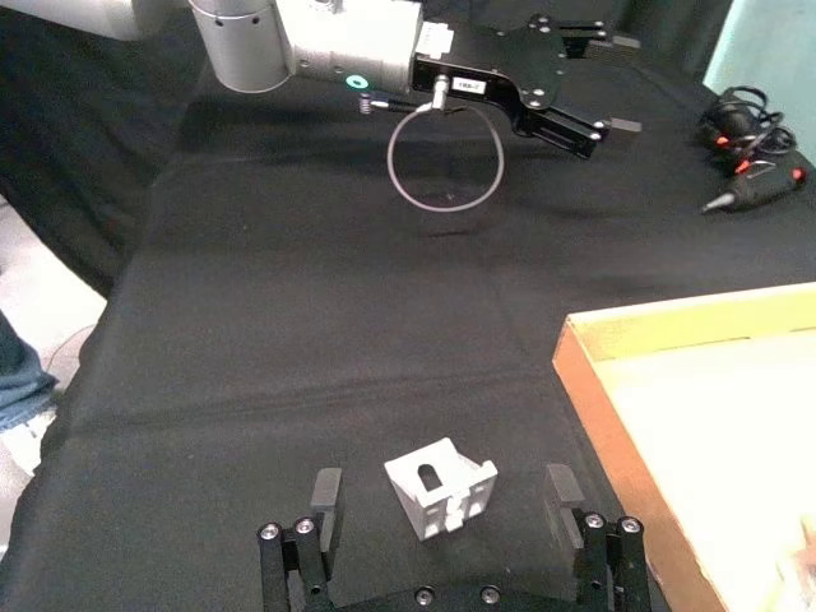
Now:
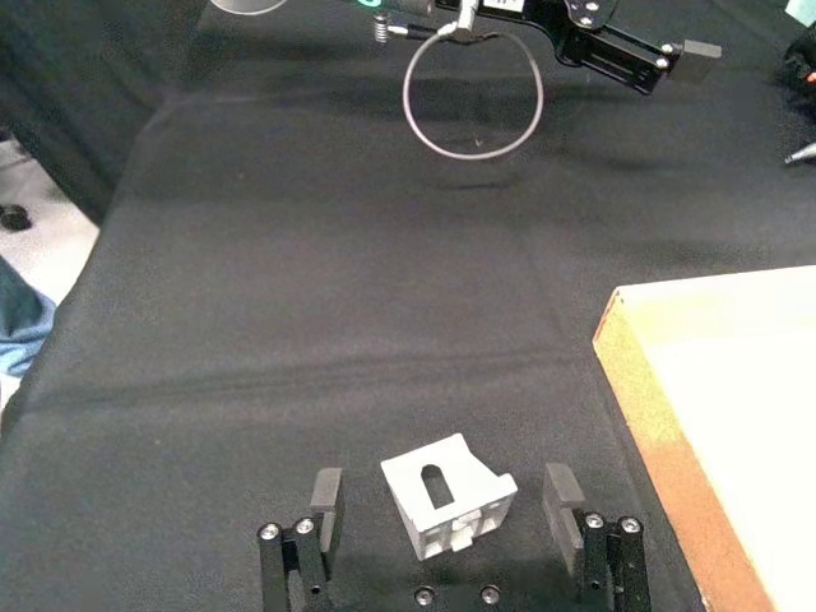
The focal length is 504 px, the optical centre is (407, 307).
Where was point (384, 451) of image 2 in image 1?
[384, 456]
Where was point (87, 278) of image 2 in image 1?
[113, 319]
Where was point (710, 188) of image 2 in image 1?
[645, 231]
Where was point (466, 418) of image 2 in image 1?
[451, 426]
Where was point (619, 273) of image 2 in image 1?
[571, 304]
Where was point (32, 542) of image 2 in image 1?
[88, 543]
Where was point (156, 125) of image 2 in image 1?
[164, 183]
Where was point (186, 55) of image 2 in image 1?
[186, 120]
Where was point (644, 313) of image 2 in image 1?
[591, 334]
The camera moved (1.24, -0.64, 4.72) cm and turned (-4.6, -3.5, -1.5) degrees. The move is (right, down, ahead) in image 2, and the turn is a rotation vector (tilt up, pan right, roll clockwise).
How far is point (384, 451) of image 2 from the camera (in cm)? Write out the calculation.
In image 1: (384, 456)
Lens distortion: small
With the camera's turn undone = (384, 456) rotated by (4.6, 3.5, 1.5) degrees = (412, 413)
Disparity in y = 413 − 451 = -38 px
Pixels from centre = 413 − 307 = 106 px
Depth = (focal length × move down − pixels from centre × move ahead) ÷ disparity = (504 × (-0.64) − 106 × 4.72) ÷ (-38) = (-322.56 − 500.32) ÷ (-38) = -822.88 ÷ (-38) = 21.7 cm
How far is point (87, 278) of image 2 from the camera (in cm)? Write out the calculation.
In image 1: (113, 319)
Lens distortion: small
With the camera's turn undone = (113, 319) rotated by (4.6, 3.5, 1.5) degrees = (153, 272)
Disparity in x = 153 − 87 = 66 px
Pixels from centre = 153 − 407 = -254 px
Depth = (focal length × move right − pixels from centre × move ahead) ÷ disparity = (504 × 1.24 − (-254) × 4.72) ÷ 66 = (624.96 − (-1198.88)) ÷ 66 = 1823.84 ÷ 66 = 27.6 cm
